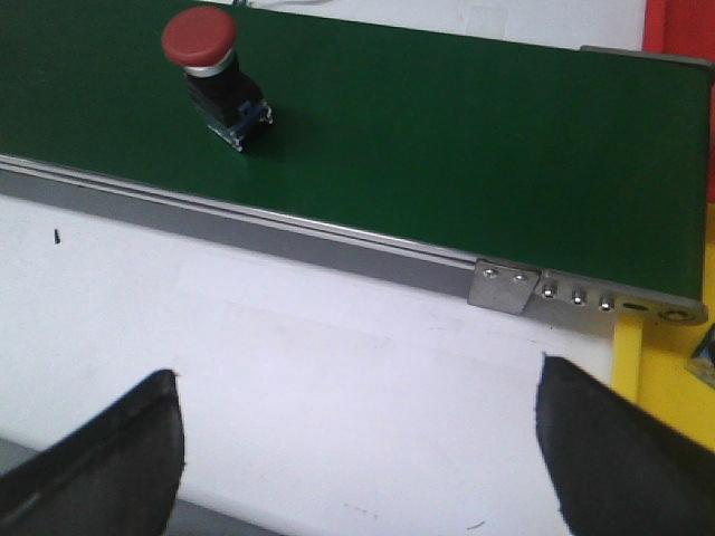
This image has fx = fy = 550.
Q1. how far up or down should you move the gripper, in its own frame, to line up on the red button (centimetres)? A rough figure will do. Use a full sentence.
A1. In the gripper frame, the vertical correction needed to align with the red button is 8 cm up.

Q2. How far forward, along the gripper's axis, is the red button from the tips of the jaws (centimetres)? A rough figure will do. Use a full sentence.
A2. The along-axis distance from the fingertips to the red button works out to 19 cm.

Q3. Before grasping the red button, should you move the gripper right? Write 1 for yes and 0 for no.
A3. 0

